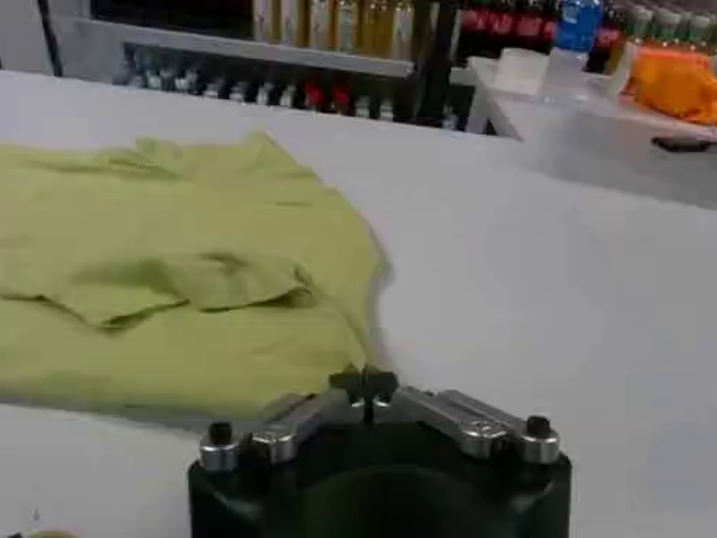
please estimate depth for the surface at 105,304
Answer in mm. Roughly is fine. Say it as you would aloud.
Two hundred ninety-three millimetres.
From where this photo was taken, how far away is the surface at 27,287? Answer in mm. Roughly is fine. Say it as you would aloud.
Two hundred ninety-nine millimetres.
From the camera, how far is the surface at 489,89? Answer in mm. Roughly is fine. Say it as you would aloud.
Nine hundred ten millimetres.
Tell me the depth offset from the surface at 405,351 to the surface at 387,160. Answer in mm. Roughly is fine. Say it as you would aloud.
Two hundred fifty-six millimetres.
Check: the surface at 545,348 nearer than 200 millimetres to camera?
No.
